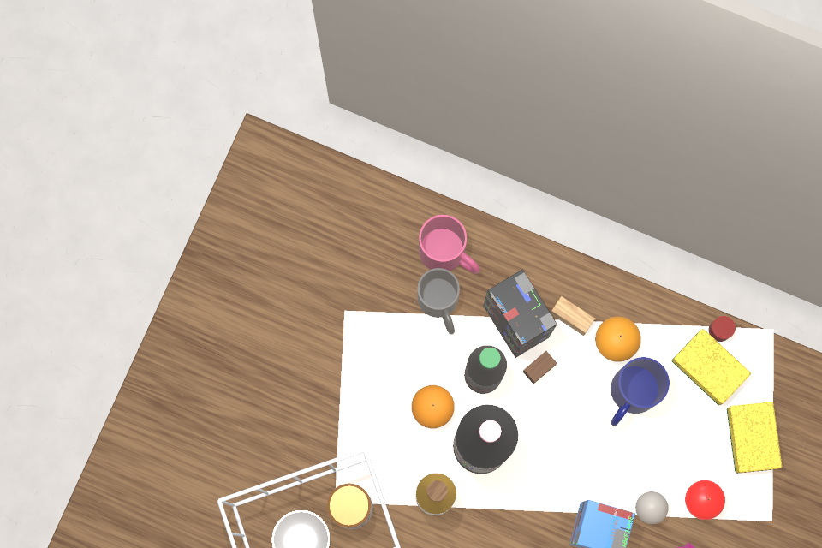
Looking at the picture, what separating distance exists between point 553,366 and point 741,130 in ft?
1.565

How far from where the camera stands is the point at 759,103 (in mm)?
2491

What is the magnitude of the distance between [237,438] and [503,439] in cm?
48.8

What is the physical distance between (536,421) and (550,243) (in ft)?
0.944

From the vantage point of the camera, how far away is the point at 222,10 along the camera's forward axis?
3.623 m

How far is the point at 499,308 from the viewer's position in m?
2.511

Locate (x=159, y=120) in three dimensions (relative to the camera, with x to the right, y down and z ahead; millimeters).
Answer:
(-538, -329, 3581)

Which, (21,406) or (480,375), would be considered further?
(21,406)

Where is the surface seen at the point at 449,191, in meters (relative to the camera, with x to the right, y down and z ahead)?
(0.081, -0.176, 3.556)

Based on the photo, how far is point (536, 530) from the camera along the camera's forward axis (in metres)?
2.614

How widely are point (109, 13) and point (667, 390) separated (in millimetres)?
1672

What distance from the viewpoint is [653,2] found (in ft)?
7.489

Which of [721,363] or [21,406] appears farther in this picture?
[21,406]

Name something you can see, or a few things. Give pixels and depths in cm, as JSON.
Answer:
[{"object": "can", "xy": [349, 506], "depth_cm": 249.9}, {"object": "block", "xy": [572, 316], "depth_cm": 263.8}]

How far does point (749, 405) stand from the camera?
2612mm

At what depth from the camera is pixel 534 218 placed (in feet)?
11.634

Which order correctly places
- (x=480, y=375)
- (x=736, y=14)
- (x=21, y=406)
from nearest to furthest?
(x=736, y=14) < (x=480, y=375) < (x=21, y=406)

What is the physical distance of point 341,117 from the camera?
358.3 cm
